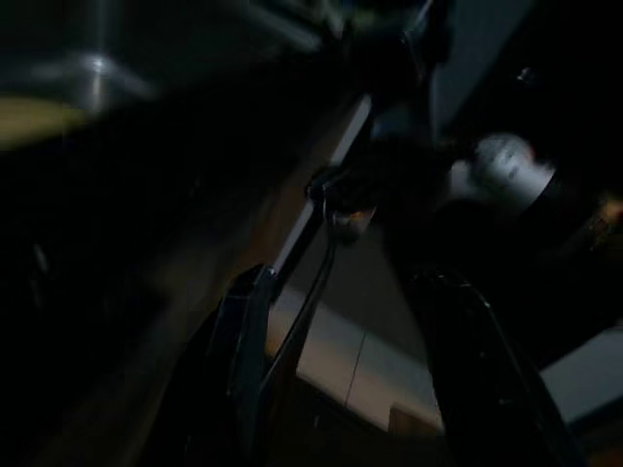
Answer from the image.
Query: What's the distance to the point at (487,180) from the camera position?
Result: 28.6 centimetres
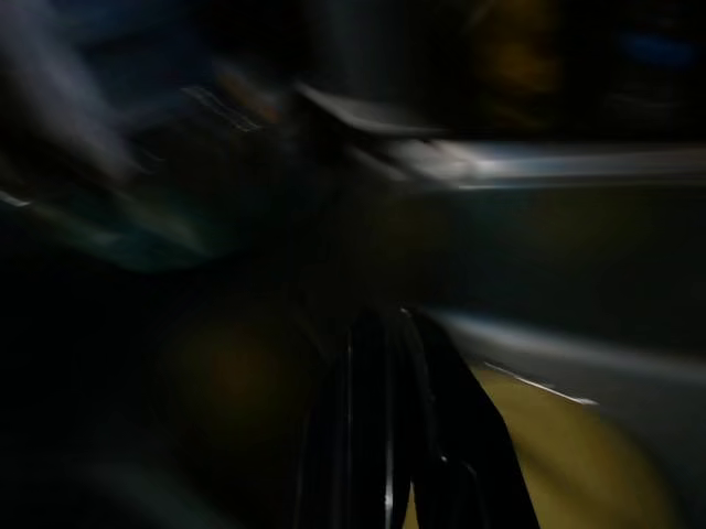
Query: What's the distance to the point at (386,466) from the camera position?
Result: 6.7 centimetres
